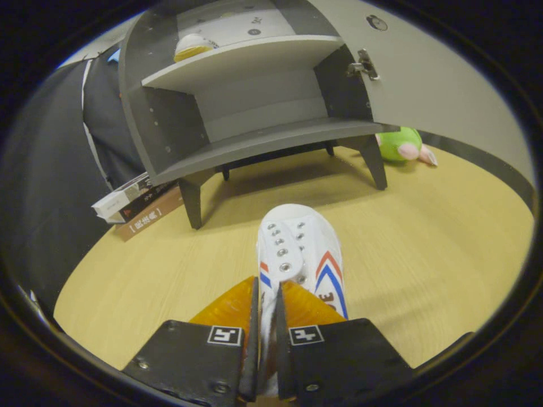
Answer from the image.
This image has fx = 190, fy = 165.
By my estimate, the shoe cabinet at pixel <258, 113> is forty-one centimetres from the camera.
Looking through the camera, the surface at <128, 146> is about sixty-one centimetres away.
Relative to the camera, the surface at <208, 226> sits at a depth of thirty centimetres.
